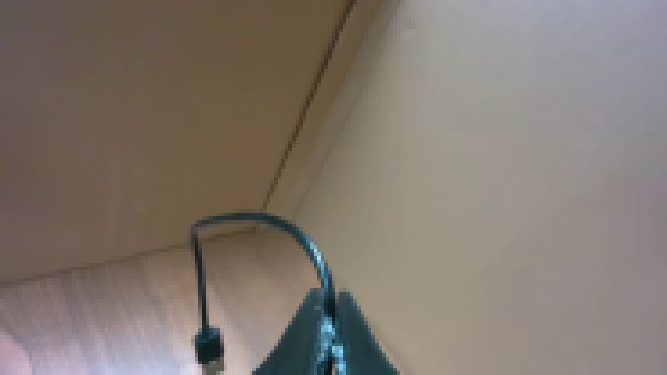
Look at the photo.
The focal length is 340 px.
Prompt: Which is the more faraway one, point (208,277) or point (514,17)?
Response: Point (208,277)

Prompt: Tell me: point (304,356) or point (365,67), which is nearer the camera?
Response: Point (304,356)

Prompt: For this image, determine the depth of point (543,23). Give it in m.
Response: 0.475 m

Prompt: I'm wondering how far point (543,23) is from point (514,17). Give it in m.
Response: 0.043 m

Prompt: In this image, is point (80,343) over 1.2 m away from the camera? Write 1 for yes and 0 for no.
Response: 0

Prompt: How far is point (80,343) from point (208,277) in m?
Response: 0.227 m

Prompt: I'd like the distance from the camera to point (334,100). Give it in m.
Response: 0.709 m

